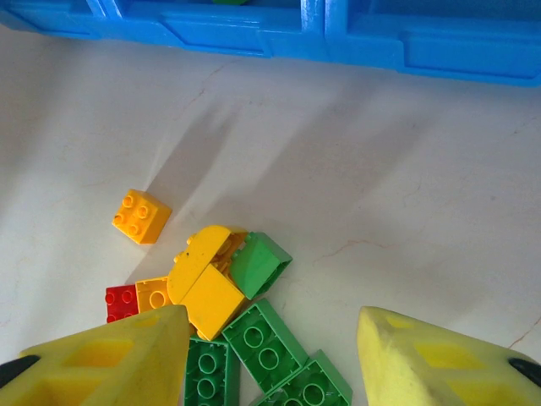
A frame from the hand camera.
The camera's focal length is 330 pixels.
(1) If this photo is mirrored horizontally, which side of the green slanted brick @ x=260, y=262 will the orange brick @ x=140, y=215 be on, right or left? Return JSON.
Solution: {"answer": "right"}
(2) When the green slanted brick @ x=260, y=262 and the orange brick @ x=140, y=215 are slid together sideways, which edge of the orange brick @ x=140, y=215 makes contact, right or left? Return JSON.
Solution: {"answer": "right"}
